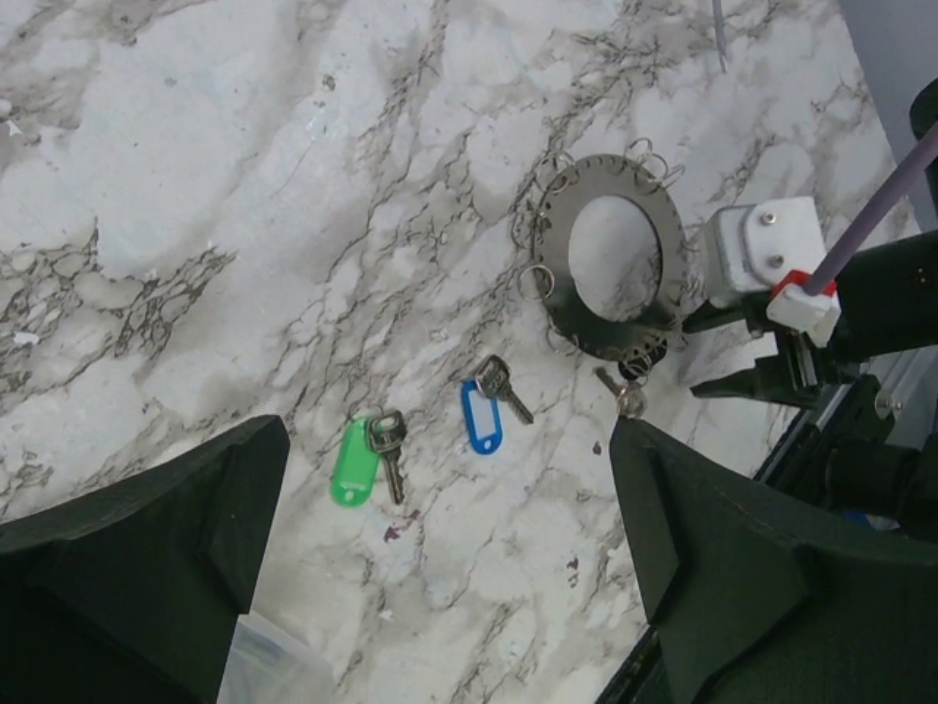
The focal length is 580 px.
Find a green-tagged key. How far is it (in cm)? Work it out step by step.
Pixel: (356, 468)
Opposite edges: (347, 506), (367, 424)
Apparent size = √((367 - 347)² + (506 - 424)²) = 84 px
Physical size ≈ 4.6 cm
Distance = focal length × physical size / apparent size = 580 × 4.6 / 84 = 31.8 cm
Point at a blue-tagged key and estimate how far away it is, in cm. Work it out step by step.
Pixel: (484, 421)
Opposite edges: (474, 380), (489, 453)
Apparent size = √((489 - 474)² + (453 - 380)²) = 75 px
Physical size ≈ 4.6 cm
Distance = focal length × physical size / apparent size = 580 × 4.6 / 75 = 35.6 cm
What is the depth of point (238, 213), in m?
0.278
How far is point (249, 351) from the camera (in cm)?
28.3
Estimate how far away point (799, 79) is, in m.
0.485
